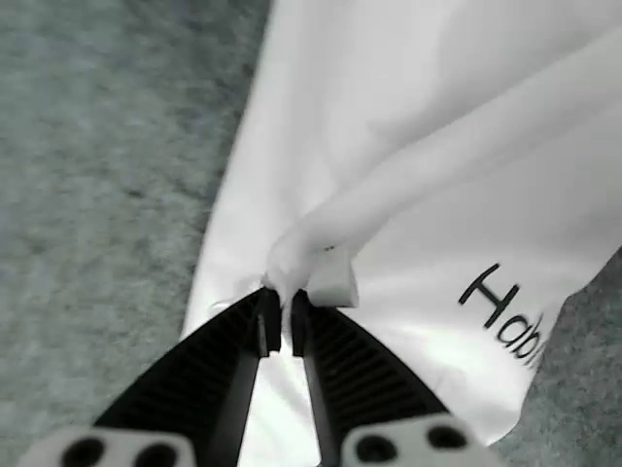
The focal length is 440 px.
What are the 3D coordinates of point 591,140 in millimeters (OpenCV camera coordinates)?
(97, -29, 147)

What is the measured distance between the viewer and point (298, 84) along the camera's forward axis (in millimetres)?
143

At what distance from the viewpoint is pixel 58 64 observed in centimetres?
14.8

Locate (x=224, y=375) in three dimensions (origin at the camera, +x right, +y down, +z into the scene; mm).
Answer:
(-16, 31, 94)

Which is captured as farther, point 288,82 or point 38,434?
point 38,434

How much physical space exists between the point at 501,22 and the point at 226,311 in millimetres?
119

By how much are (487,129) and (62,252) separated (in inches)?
6.61

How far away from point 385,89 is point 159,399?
111mm

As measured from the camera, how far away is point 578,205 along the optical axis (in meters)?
0.156

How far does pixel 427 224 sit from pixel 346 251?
32 mm

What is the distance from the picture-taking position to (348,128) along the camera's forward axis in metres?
0.148

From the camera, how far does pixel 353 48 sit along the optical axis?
5.47 inches

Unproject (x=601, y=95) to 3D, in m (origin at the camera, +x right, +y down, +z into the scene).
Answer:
(0.096, -0.042, 0.141)

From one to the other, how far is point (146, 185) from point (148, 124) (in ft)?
0.078

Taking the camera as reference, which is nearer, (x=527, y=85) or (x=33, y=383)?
(x=527, y=85)

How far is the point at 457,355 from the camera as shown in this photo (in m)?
0.175

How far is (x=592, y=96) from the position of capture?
0.141m

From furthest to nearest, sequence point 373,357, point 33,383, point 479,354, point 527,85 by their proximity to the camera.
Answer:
point 33,383 > point 479,354 > point 527,85 > point 373,357

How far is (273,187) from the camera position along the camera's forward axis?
15.6 cm

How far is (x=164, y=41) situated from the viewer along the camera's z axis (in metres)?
0.144

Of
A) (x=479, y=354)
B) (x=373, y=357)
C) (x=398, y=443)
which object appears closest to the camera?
(x=398, y=443)

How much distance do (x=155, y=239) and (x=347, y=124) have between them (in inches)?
3.52
